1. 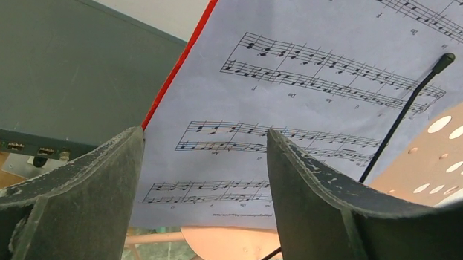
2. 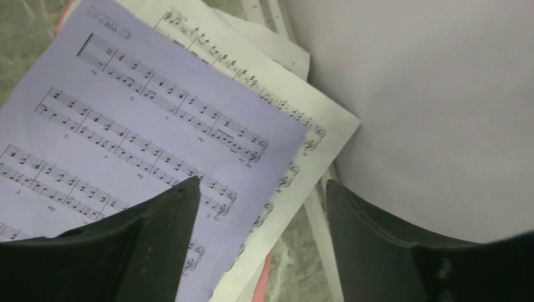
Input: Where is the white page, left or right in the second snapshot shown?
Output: left
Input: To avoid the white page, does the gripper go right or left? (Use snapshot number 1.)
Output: left
